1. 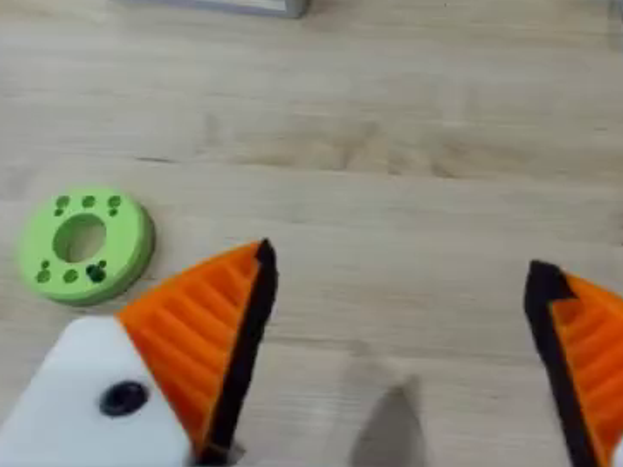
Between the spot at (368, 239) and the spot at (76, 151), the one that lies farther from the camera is the spot at (76, 151).
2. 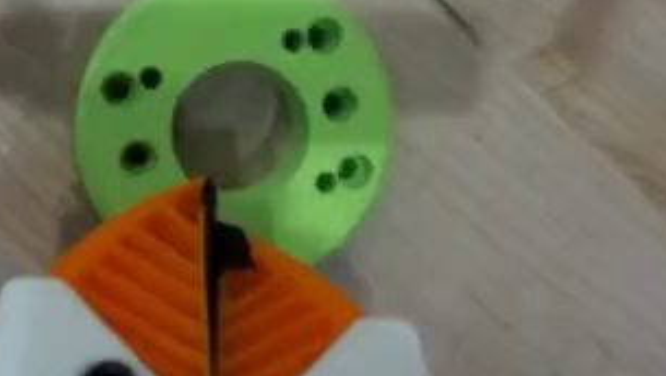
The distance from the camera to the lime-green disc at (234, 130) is 230 mm.
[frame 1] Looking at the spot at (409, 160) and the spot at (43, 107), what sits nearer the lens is the spot at (409, 160).
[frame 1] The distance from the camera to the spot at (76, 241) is 484 mm.
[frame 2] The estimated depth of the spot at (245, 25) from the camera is 210 mm.
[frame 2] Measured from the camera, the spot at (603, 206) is 273 mm away.
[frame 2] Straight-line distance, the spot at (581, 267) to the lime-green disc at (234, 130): 123 mm.
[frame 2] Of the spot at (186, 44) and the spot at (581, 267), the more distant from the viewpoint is the spot at (581, 267).
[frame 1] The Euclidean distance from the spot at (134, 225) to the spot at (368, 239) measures 164 mm.
